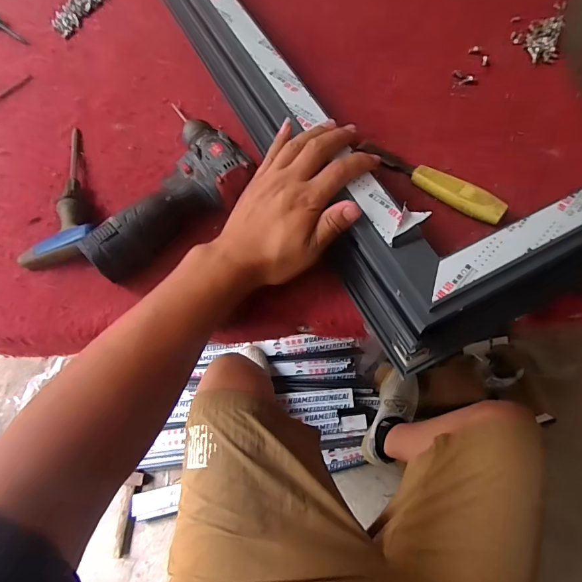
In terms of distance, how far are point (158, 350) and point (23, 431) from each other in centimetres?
10.7

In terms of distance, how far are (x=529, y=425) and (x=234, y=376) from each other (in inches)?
17.19

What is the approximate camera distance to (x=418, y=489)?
0.57m

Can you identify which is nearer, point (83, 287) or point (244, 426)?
point (83, 287)

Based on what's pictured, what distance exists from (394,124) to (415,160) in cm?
6.4

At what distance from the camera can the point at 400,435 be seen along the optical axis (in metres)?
0.89

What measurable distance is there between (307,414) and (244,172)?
80.7 centimetres

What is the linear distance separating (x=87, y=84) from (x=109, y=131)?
127 millimetres

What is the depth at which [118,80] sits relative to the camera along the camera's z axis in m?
0.61

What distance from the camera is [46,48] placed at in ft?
2.12

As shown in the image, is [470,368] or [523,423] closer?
[523,423]

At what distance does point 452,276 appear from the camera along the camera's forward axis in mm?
338

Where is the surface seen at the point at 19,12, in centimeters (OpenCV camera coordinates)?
(-43.0, -43.9, 67.4)

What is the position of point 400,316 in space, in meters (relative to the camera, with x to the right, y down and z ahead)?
(0.104, 0.025, 0.356)

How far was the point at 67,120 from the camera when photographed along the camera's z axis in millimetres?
570

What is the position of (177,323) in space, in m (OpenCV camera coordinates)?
(-0.099, 0.030, 0.339)

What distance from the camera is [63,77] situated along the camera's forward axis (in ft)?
2.03

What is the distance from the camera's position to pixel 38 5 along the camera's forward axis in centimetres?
68.6

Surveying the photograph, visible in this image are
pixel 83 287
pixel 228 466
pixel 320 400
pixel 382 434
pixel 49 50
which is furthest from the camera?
pixel 320 400

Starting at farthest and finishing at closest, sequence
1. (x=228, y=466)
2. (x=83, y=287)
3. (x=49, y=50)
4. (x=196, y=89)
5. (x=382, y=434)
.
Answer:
(x=382, y=434) → (x=49, y=50) → (x=196, y=89) → (x=228, y=466) → (x=83, y=287)

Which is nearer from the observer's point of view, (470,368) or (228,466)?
(228,466)

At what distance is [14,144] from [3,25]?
0.893 ft

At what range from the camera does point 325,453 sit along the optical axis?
1063 mm
